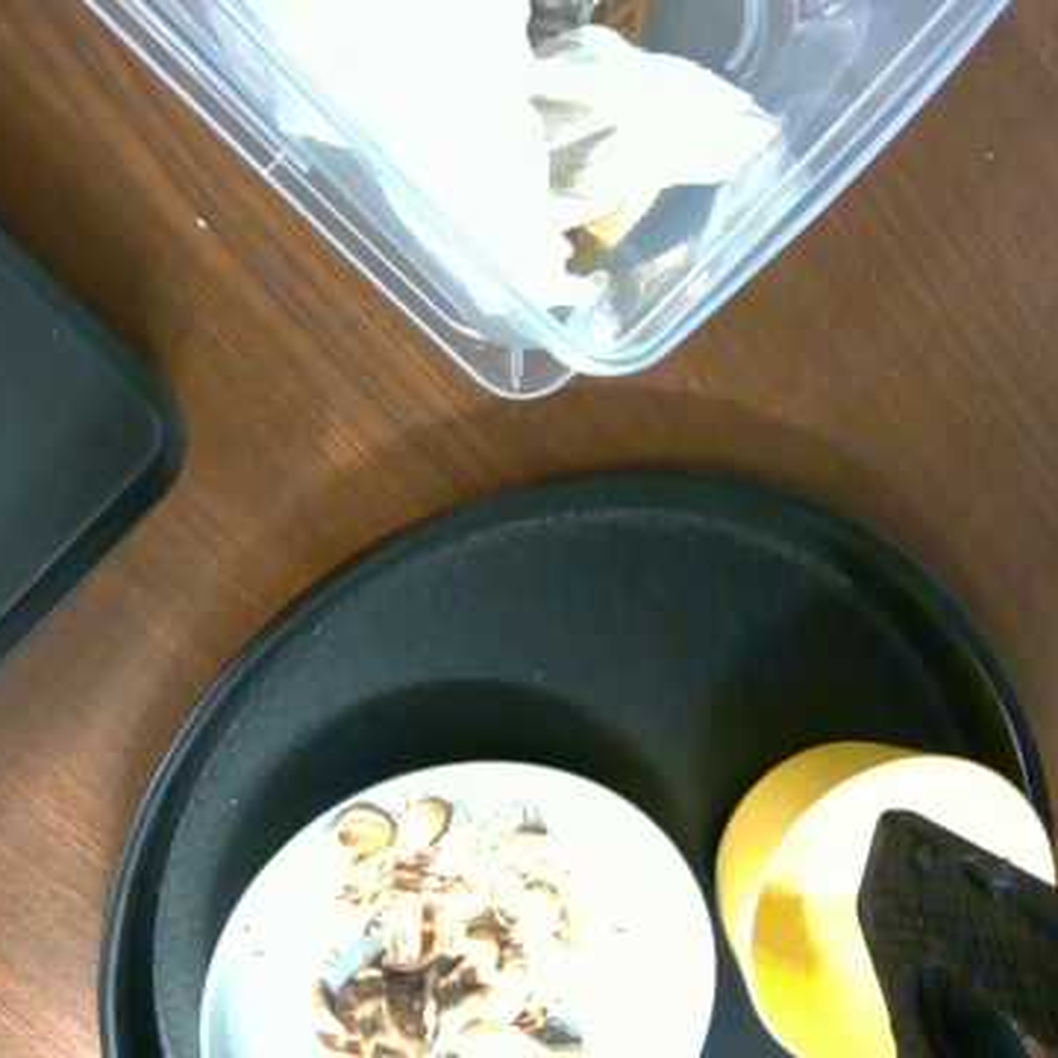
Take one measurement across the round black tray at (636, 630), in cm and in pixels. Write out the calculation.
Real size ≈ 30.6 cm
Edges: (131, 838), (951, 605)
Size in pixels = √((951 − 131)² + (838 − 605)²) = 852 px
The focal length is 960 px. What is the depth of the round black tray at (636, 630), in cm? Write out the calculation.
Distance from the camera = focal length × real size / size in pixels = 960 × 30.6 / 852 = 34.5 cm
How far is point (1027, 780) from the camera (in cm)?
37.1
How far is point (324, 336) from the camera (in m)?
0.316
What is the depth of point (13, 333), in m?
0.297
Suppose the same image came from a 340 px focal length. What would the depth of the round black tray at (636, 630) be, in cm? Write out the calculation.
Distance from the camera = focal length × real size / size in pixels = 340 × 30.6 / 852 = 12.2 cm
